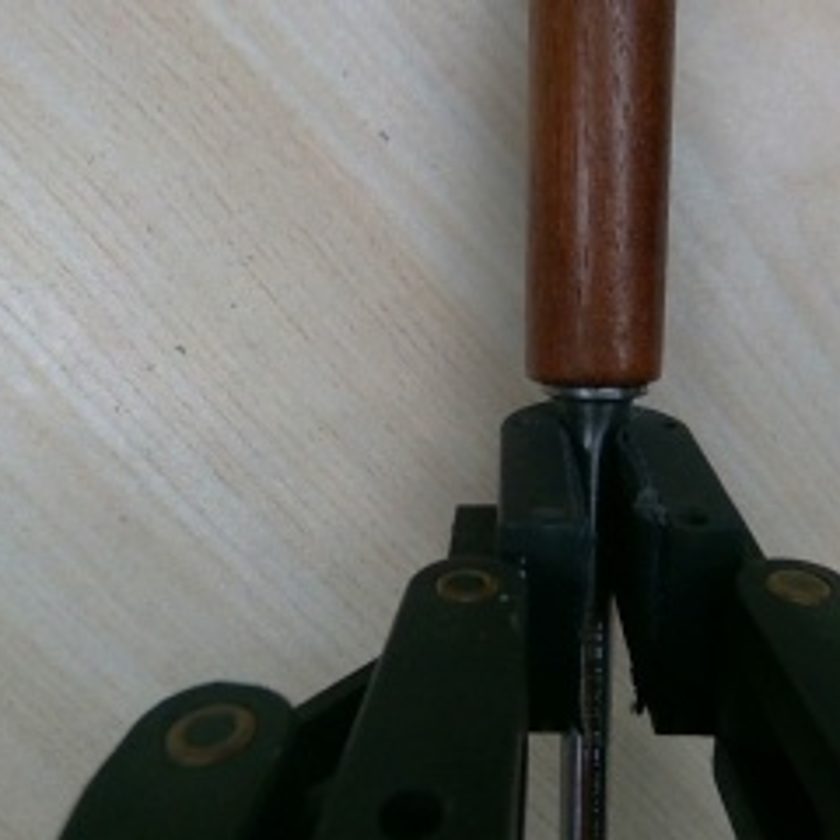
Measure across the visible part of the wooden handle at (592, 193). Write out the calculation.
Real size ~ 1.5 cm
Opposite edges: (533, 192), (666, 195)
Size in pixels = sqrt((666 - 533)**2 + (195 - 192)**2) = 133 px
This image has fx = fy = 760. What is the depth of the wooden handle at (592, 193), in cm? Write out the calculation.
Distance = focal length * real size / size in pixels = 760 * 1.5 / 133 = 8.6 cm
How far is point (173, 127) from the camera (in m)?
0.108
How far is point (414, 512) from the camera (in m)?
0.118
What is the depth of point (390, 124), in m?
0.112
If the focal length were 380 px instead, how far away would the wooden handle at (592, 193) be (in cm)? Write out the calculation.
Distance = focal length * real size / size in pixels = 380 * 1.5 / 133 = 4.3 cm
